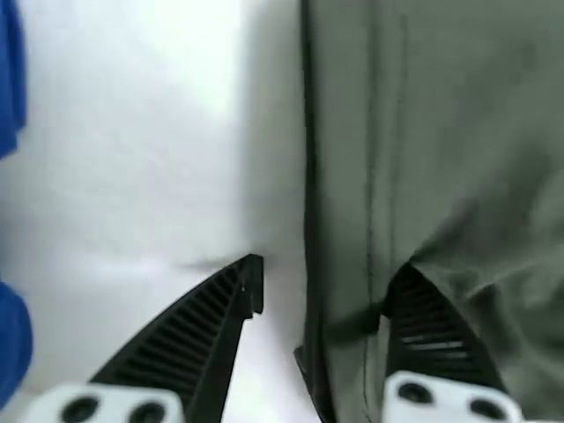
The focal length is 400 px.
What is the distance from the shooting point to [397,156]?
0.114 m

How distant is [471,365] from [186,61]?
95 mm

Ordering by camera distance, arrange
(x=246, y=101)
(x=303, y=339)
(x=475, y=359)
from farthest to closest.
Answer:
(x=303, y=339), (x=246, y=101), (x=475, y=359)

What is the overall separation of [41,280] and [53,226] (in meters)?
0.021

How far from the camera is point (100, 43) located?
0.097m

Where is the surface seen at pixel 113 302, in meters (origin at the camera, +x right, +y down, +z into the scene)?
(-0.056, 0.030, 0.132)

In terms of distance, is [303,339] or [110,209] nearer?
[110,209]

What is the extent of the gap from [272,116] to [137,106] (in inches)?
1.40

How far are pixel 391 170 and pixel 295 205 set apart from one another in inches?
1.17

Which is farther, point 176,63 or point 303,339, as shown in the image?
point 303,339

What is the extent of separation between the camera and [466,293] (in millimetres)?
131

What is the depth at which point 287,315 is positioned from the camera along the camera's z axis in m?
0.139

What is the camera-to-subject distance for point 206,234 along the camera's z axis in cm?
12.3

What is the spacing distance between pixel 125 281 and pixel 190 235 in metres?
0.027

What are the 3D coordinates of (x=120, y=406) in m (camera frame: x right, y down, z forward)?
(-0.029, 0.035, 0.071)

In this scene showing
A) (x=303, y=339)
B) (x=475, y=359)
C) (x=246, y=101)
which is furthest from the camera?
(x=303, y=339)

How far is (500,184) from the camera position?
122 millimetres

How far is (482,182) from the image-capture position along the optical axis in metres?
0.121

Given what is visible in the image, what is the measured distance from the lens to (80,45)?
97mm

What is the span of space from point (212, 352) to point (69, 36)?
8.2 cm

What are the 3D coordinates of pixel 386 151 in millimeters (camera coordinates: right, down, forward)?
(30, -18, 113)

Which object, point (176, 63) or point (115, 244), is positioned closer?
point (176, 63)

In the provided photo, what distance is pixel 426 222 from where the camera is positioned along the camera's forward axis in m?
0.122
